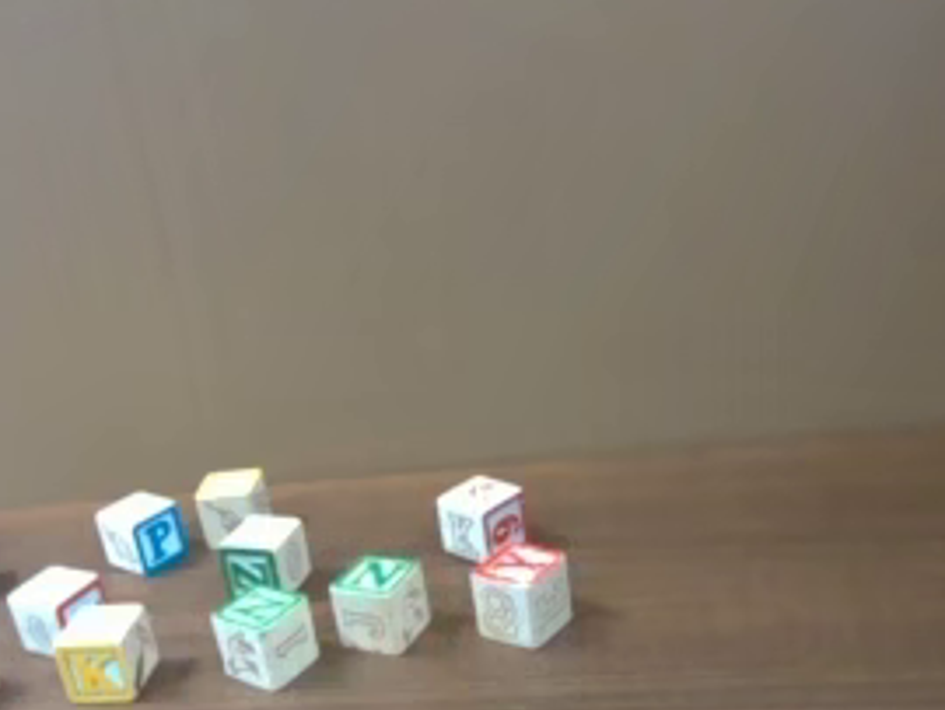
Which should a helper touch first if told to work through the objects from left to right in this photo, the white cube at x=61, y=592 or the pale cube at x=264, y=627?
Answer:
the white cube
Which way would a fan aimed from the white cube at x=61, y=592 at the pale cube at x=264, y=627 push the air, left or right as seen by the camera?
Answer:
right
